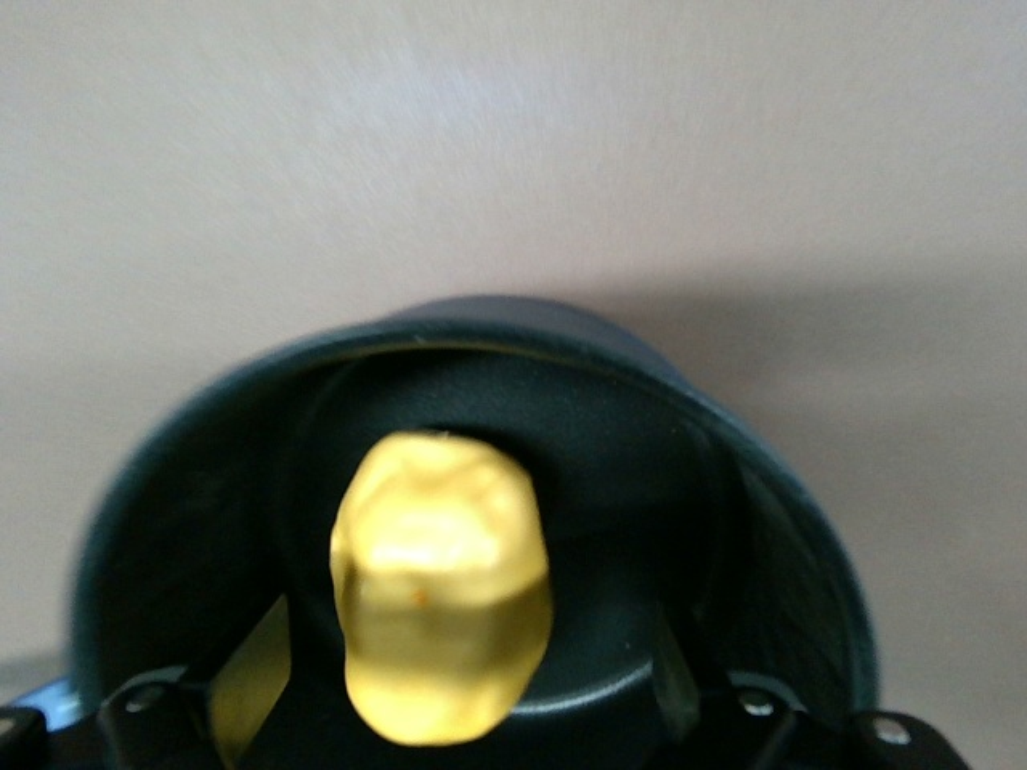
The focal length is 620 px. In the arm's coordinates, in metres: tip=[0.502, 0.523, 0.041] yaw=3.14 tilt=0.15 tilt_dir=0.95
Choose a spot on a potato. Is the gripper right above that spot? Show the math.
Potato: pixel (443, 586)
Going straight down, the gripper lands at: (476, 613)
Gap right in the picture ≈ -0.007 m
Gap up in the picture ≈ 0.013 m
Picture right, in the arm's axes = (cos(yaw), sin(yaw)) = (cos(3.14), sin(3.14)) = (-1.000, 0.002)
Picture up, in the arm's axes = (-sin(yaw), cos(yaw)) = (-0.002, -1.000)
Move = gap right · picture right + gap up · picture up = -0.007 · (-1.000, 0.002) + 0.013 · (-0.002, -1.000) = (0.007, -0.013) m
New position = tip + move = (0.502, 0.523) + (0.007, -0.013) = (0.509, 0.510) m
Distance to move = √(0.007² + (-0.013)²) = 0.015 m
Lined up (within 0.02 m)? 0.015 < 0.02, so yes
